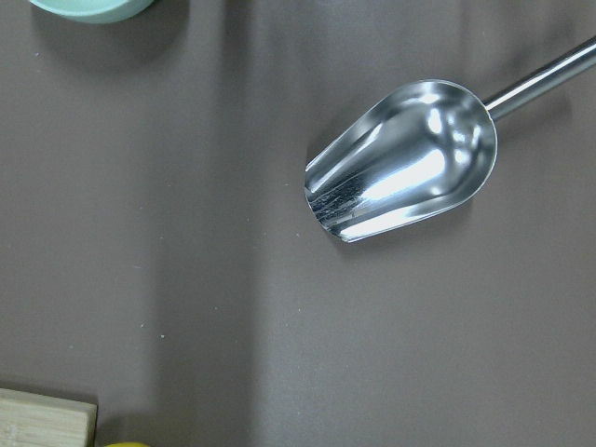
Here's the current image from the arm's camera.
[request] Please tell me the depth of the spot at (554, 380) as seen from the camera. Answer in millimeters. No need to be exact. Reply in plain English.
[reply] The depth of the spot at (554, 380) is 358mm.
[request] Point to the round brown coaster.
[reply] No round brown coaster in view, so I can't say.
[request] How much distance separates the camera from the metal scoop at (406, 158) (millimeters)? No need to be exact. Reply in plain English.
[reply] The camera is separated from the metal scoop at (406, 158) by 334mm.
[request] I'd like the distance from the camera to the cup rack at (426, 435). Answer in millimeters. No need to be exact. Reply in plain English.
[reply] The camera can't see the cup rack from here.
